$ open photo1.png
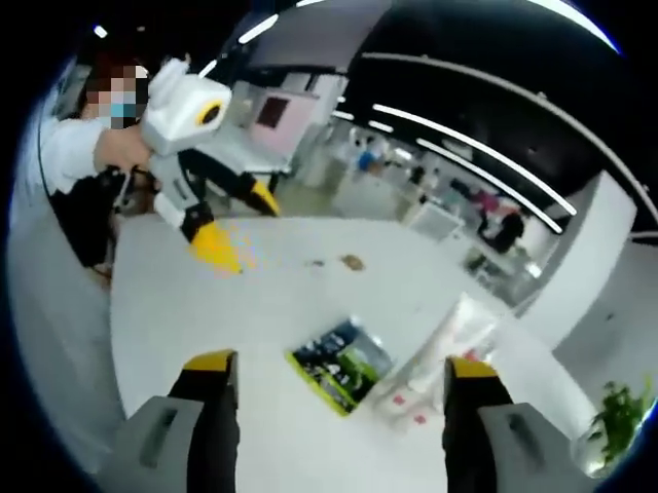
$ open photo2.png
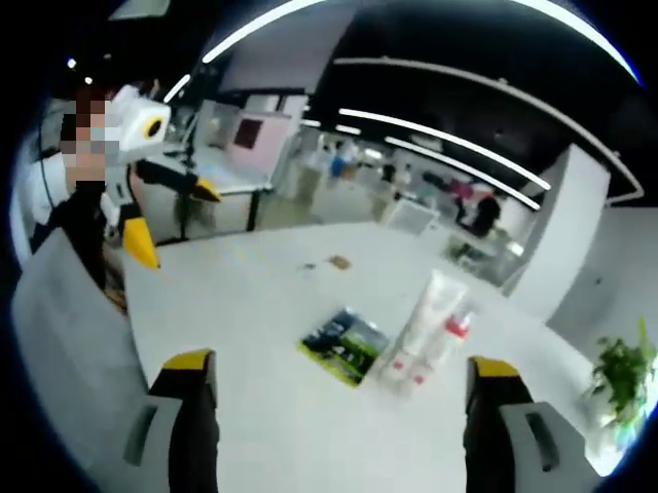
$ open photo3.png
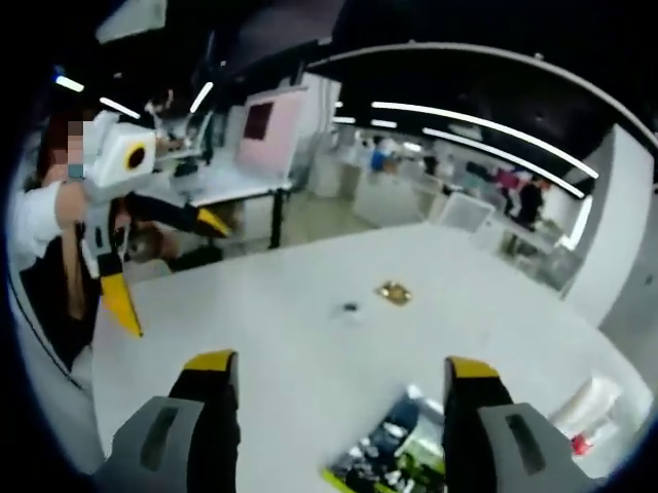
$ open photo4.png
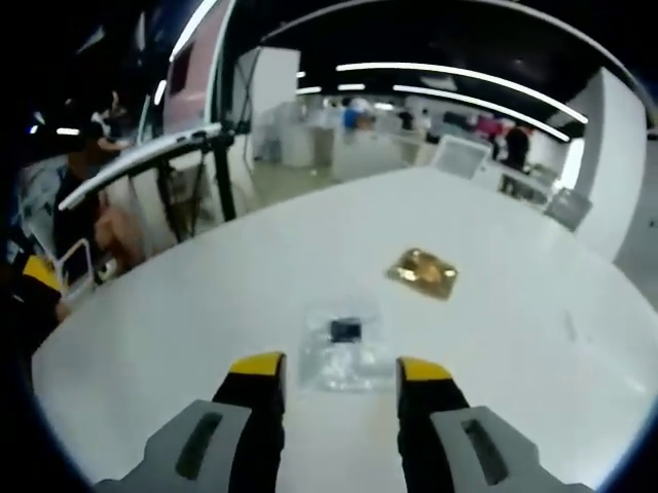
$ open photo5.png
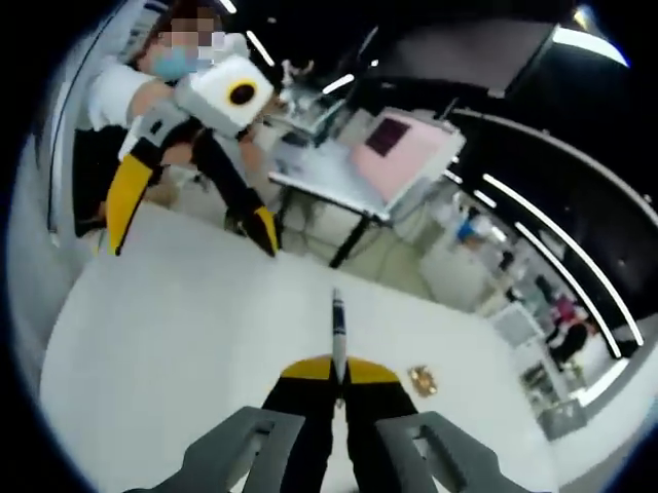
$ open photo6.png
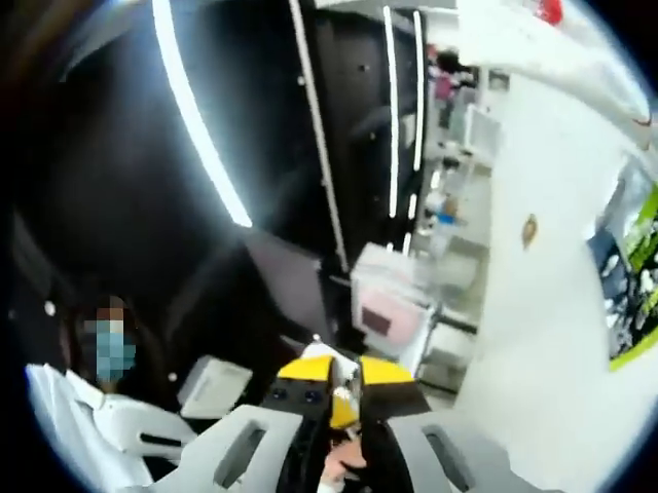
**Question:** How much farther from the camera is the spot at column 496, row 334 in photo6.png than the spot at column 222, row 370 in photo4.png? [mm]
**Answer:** 219 mm

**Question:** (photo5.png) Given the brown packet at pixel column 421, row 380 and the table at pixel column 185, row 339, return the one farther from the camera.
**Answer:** the brown packet

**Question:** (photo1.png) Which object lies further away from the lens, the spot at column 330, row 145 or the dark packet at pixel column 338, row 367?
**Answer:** the spot at column 330, row 145

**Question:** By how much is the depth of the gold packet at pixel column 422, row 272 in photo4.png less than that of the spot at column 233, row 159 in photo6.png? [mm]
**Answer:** 1665 mm

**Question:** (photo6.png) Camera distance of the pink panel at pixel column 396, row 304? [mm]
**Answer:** 607 mm

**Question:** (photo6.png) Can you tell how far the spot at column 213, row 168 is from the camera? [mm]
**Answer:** 1341 mm

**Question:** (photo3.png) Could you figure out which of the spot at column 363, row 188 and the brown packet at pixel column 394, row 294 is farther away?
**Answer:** the spot at column 363, row 188

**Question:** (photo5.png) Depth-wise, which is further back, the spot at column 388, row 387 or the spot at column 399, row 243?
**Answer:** the spot at column 399, row 243

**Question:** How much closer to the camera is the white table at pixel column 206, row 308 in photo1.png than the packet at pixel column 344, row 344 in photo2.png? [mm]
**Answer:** 84 mm

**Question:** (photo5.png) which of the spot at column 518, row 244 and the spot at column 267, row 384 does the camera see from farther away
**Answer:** the spot at column 518, row 244

